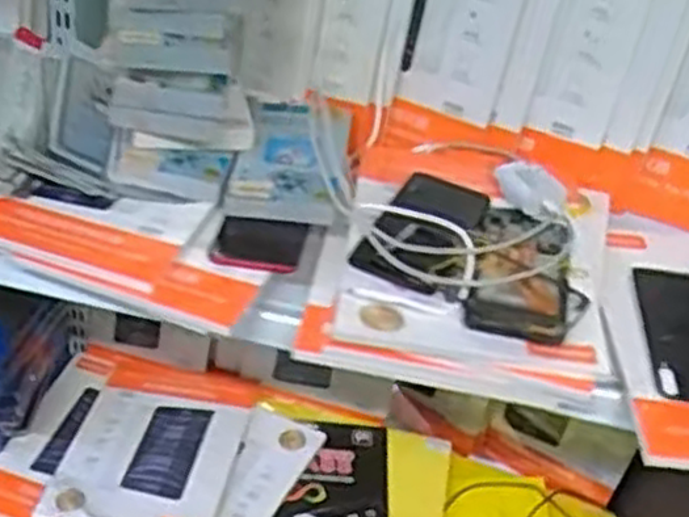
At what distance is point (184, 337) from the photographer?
3.890ft

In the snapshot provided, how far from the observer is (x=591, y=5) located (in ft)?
2.641

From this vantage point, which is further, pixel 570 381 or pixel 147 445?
pixel 147 445

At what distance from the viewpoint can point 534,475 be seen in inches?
44.47

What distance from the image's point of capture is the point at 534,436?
1.139 m

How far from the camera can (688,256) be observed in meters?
0.827

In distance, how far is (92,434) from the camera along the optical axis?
3.427 feet

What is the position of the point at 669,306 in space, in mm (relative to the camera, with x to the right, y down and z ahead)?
(258, 38, 766)

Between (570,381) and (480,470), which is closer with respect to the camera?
(570,381)

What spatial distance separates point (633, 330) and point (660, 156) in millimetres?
205

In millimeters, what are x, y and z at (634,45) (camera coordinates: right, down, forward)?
(246, -182, 818)

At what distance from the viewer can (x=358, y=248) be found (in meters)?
0.731

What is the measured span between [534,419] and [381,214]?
46.0 cm

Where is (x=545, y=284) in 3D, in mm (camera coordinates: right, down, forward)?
(151, 19, 717)

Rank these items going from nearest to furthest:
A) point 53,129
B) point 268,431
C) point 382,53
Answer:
point 53,129 → point 382,53 → point 268,431

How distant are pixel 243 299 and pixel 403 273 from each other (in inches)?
4.90

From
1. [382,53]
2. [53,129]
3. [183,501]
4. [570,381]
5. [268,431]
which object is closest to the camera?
[570,381]

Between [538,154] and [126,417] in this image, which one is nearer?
[538,154]

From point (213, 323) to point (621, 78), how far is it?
42.3 centimetres

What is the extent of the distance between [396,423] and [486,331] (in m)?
0.492

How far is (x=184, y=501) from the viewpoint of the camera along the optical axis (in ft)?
3.258

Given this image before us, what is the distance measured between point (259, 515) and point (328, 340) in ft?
1.372

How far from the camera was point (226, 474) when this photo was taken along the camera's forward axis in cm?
103.6
